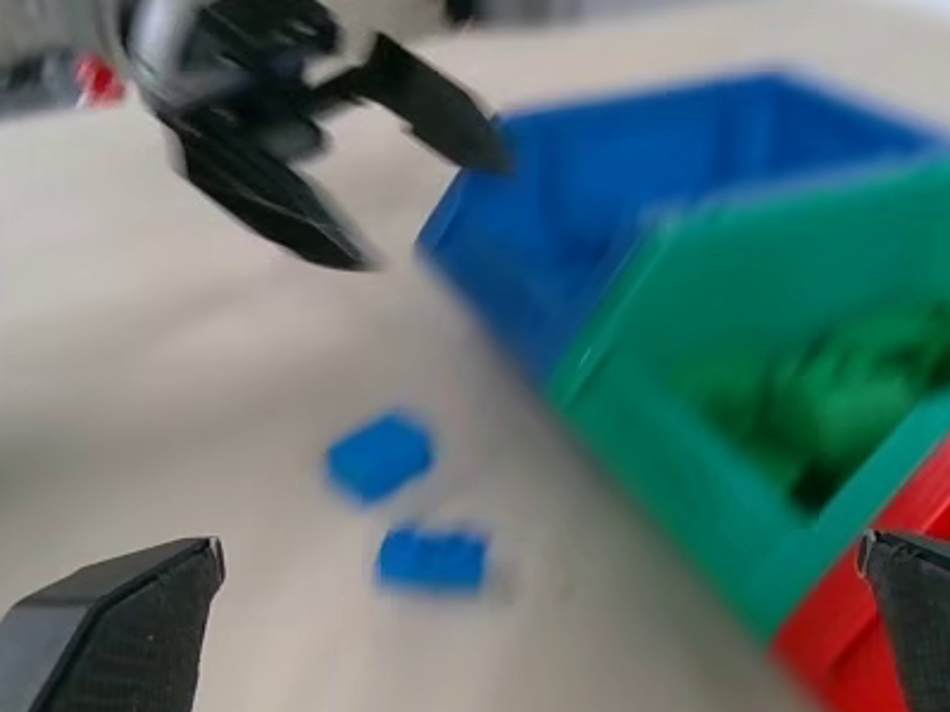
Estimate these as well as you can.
To move the blue bin seen at (748, 127) off the picture by the shortest route, should it be slid left or right? -> right
To grab the green block seen at (786, 348), should the gripper move toward the left or right side of the image? -> right
If the camera were pointing due north, would the small blue block seen at (389, 453) be west or east of the green block seen at (786, 348)? -> west
